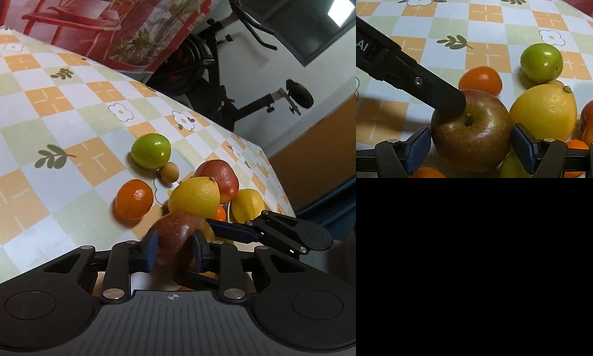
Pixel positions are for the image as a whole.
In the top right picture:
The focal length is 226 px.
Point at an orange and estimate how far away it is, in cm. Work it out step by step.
Pixel: (480, 80)
Endpoints: (462, 75), (502, 83)
Span in pixels = sqrt((502 - 462)^2 + (83 - 75)^2) = 41 px
Physical span ≈ 4.0 cm
Depth = focal length * physical span / span in pixels = 226 * 4.0 / 41 = 22.0 cm
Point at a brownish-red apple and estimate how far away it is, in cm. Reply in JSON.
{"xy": [472, 134], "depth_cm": 13.0}
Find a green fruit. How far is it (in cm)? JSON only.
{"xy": [541, 62], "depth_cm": 22.7}
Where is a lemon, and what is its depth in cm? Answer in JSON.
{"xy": [544, 112], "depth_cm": 16.0}
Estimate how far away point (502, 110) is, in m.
0.140
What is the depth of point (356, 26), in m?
0.083
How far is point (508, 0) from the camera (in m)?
0.395
